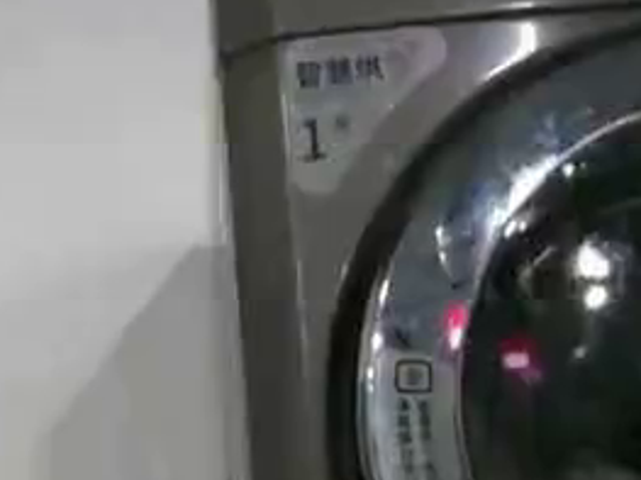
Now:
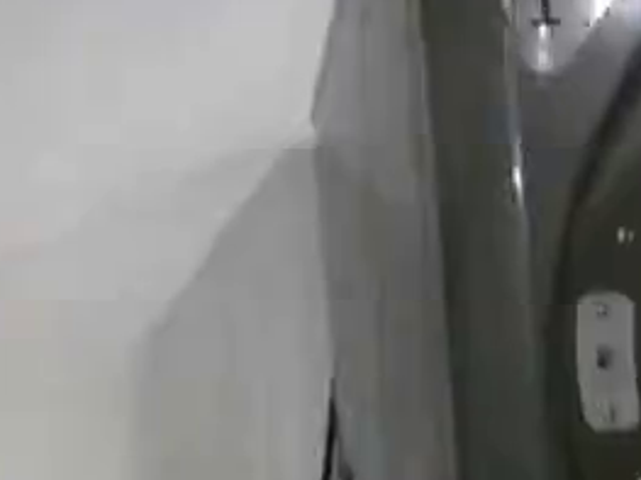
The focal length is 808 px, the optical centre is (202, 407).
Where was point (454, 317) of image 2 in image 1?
[252, 396]
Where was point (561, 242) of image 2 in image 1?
[333, 334]
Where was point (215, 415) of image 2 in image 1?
out of view
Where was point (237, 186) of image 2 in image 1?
[145, 281]
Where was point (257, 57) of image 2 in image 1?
[164, 167]
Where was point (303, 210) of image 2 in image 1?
[205, 304]
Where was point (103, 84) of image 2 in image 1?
[24, 188]
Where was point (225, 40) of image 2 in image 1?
[135, 151]
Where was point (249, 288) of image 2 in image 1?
[155, 375]
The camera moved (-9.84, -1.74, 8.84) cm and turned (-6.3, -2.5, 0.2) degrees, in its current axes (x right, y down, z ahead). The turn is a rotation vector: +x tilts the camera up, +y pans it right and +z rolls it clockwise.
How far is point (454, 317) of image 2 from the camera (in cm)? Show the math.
Match in image 1: (252, 396)
Lens distortion: small
Without the rotation = (252, 396) rotated by (6.3, 2.5, -0.2) degrees = (288, 306)
Parallax in x = 288 - 454 = -166 px
Pixels from centre = 288 - 202 = 86 px
Depth = (focal length * move right - pixels from centre * move ahead) / parallax = (808 * (-9.84) - 86 * 8.84) / (-166) = (-7950.72 - 760.24) / (-166) = -8710.96 / (-166) = 52.5 cm
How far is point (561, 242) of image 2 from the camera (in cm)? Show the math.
Match in image 1: (333, 334)
Lens distortion: small
Without the rotation = (333, 334) rotated by (6.3, 2.5, -0.2) degrees = (372, 242)
Parallax in x = 372 - 561 = -189 px
Pixels from centre = 372 - 202 = 170 px
Depth = (focal length * move right - pixels from centre * move ahead) / parallax = (808 * (-9.84) - 170 * 8.84) / (-189) = (-7950.72 - 1502.8) / (-189) = -9453.52 / (-189) = 50.0 cm
